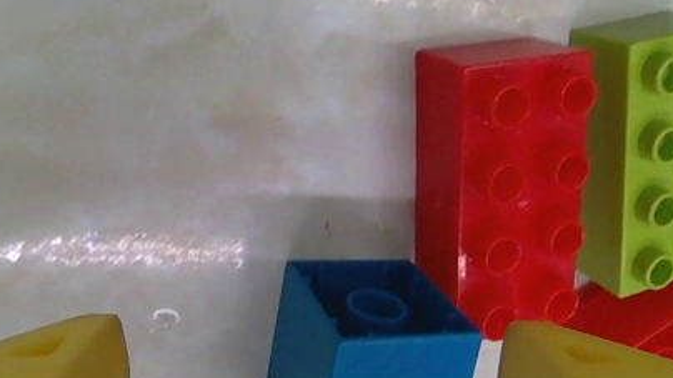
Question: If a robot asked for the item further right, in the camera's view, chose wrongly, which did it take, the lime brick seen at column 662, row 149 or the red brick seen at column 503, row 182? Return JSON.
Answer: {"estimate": "the red brick"}

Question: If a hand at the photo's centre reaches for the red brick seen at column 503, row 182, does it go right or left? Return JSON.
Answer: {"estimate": "right"}

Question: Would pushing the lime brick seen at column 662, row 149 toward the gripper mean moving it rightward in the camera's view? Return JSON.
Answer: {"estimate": "no"}

